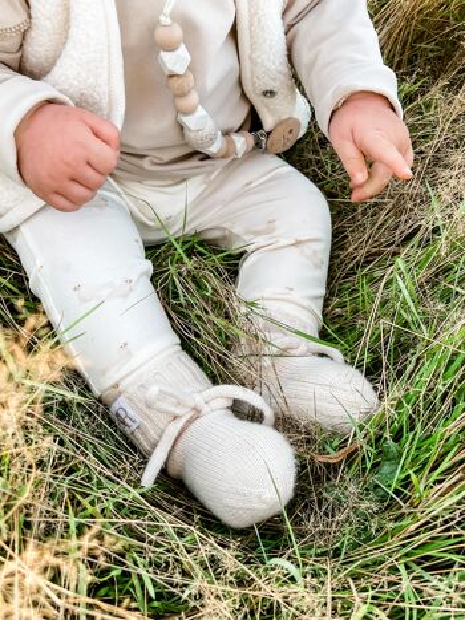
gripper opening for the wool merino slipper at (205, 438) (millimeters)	73
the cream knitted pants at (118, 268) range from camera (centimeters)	82
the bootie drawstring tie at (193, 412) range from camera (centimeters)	79
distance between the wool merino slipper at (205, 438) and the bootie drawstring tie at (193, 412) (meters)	0.02
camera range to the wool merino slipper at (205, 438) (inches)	31
